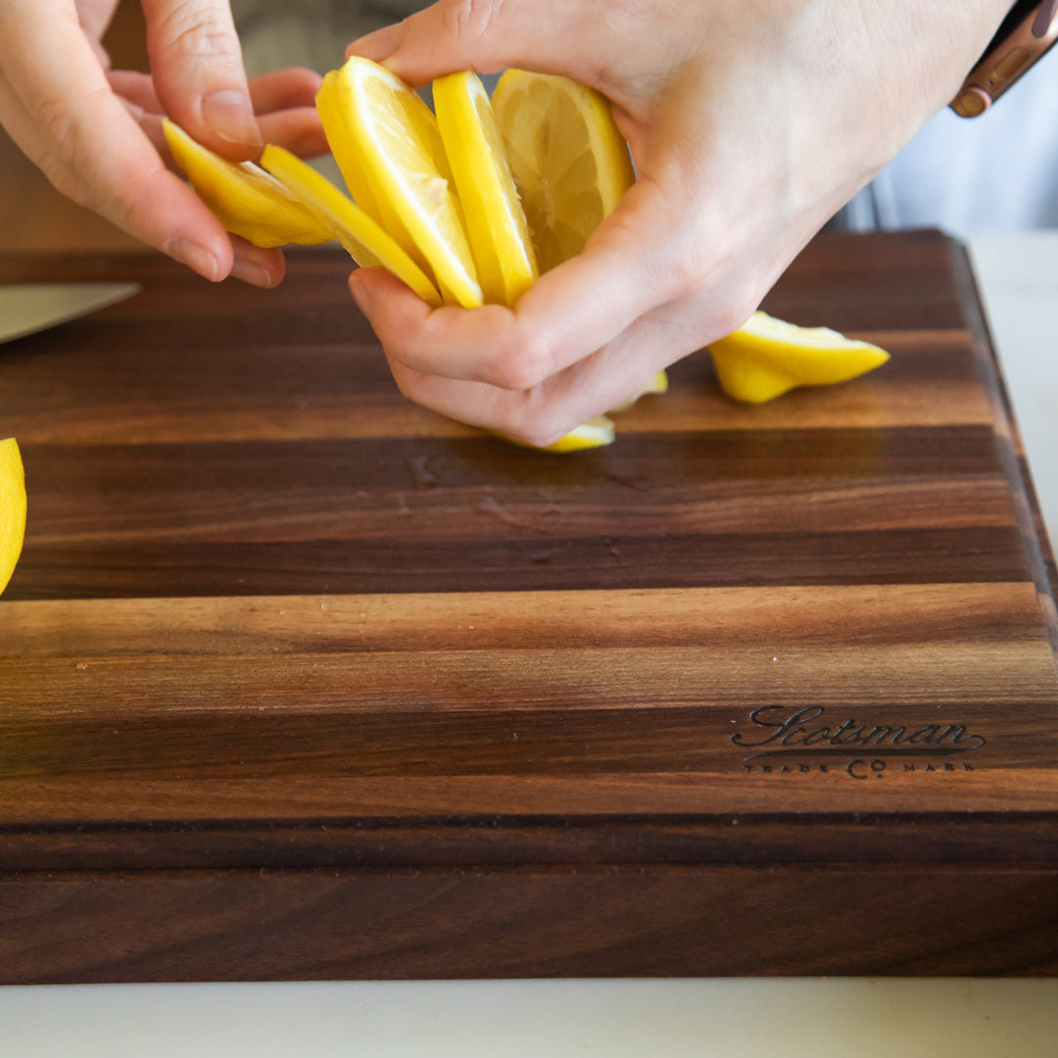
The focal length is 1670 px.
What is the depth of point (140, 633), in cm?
42.5
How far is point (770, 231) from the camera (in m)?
0.395
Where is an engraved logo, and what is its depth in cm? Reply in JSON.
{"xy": [849, 744], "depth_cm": 39.0}
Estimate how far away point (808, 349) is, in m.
0.470
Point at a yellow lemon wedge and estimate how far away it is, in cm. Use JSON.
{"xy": [399, 171], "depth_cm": 37.1}
